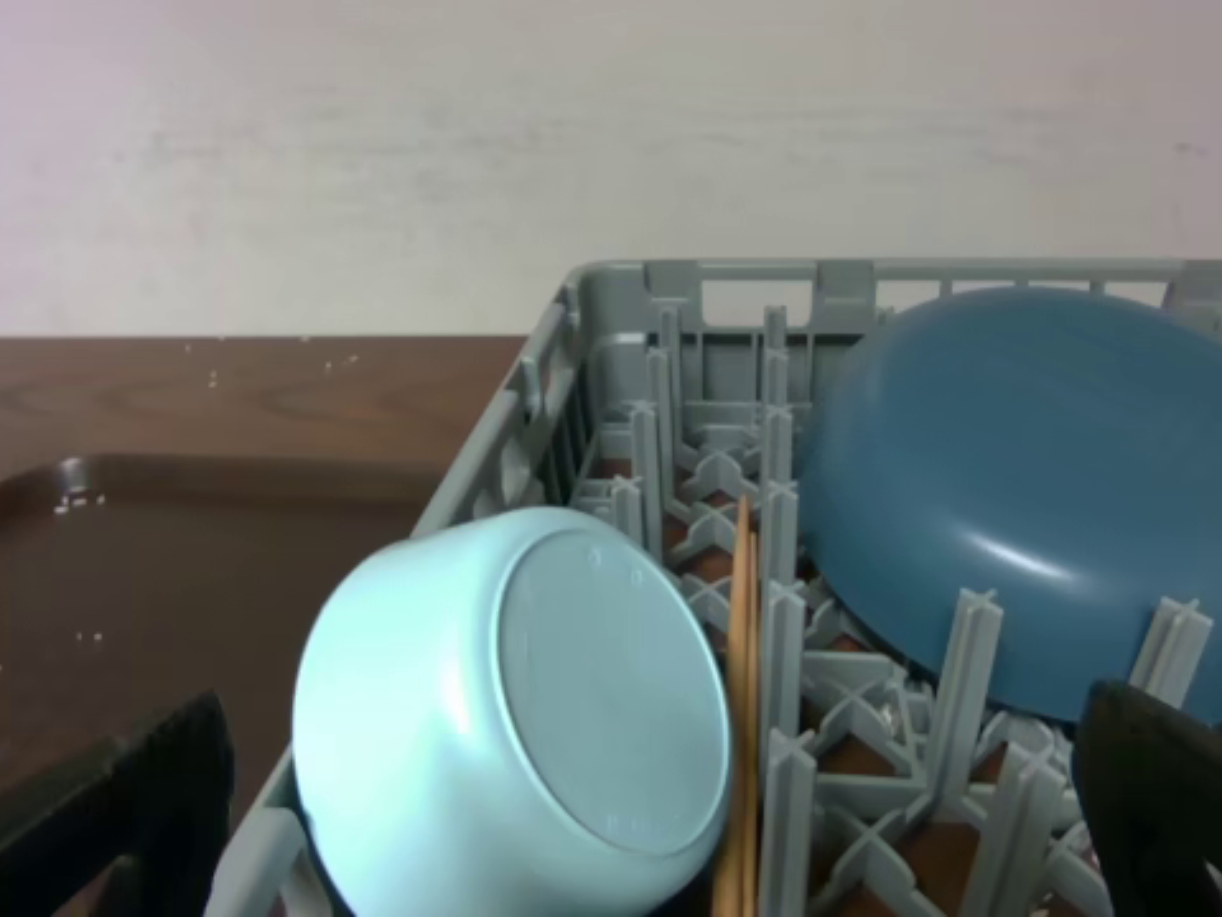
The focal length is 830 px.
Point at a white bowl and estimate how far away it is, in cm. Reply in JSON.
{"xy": [512, 722], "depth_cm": 17.0}
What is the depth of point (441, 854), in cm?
17.1
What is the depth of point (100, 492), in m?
0.454
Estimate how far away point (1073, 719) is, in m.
0.252
